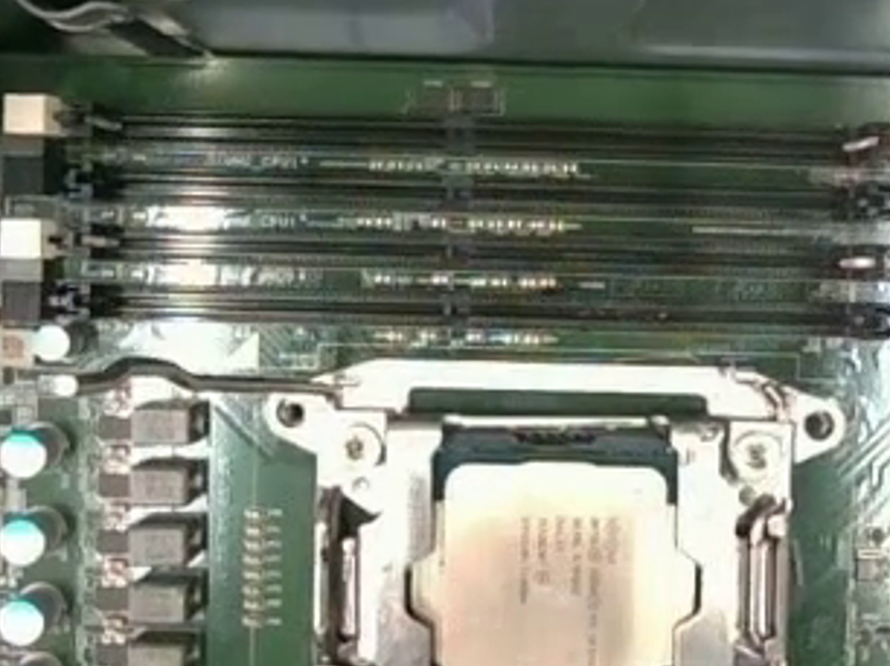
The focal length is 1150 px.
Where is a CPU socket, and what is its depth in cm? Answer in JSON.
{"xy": [524, 519], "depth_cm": 19.9}
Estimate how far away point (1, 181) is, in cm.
18.7
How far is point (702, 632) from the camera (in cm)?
20.1
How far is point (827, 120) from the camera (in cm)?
20.6
